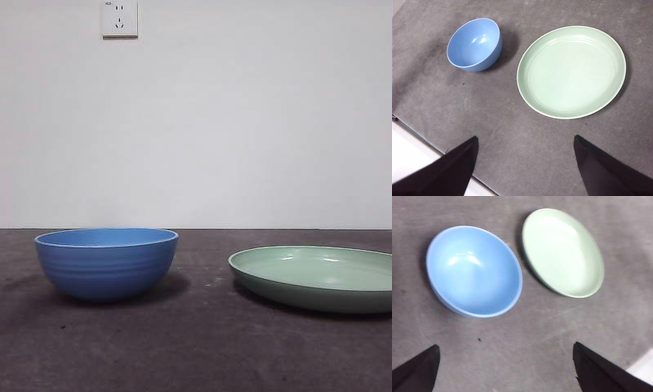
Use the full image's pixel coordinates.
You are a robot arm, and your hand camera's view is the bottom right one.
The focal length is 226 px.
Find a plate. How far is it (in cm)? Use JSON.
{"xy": [562, 251], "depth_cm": 49.0}
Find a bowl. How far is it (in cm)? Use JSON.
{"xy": [474, 270], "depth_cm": 36.2}
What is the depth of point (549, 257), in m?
0.46
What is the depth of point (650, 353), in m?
0.51
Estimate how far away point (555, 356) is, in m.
0.39
